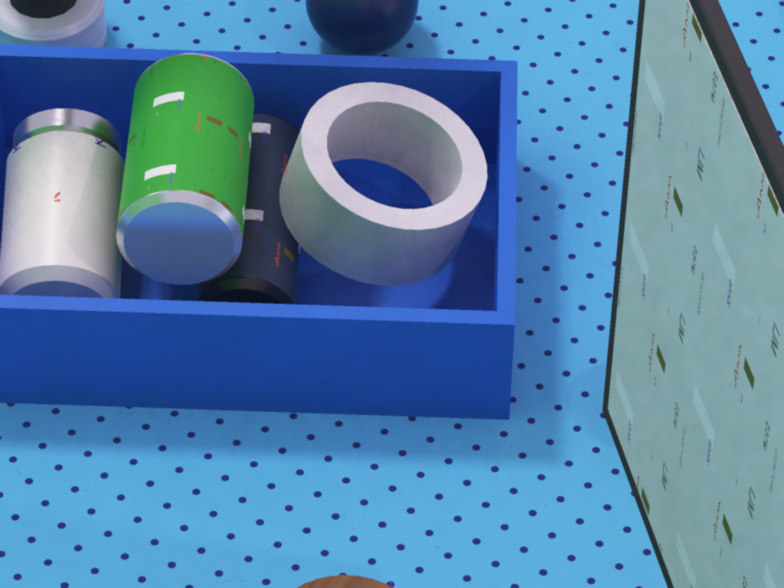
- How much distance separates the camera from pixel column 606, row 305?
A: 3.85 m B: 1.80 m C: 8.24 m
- B
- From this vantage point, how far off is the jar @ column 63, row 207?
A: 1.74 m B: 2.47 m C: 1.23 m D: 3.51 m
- A
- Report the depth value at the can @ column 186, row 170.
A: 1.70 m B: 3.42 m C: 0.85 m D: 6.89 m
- A
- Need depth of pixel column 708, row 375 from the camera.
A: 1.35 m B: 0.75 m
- A
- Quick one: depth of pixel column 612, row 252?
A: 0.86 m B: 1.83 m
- B
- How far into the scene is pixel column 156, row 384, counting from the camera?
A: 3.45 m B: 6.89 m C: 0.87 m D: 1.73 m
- D
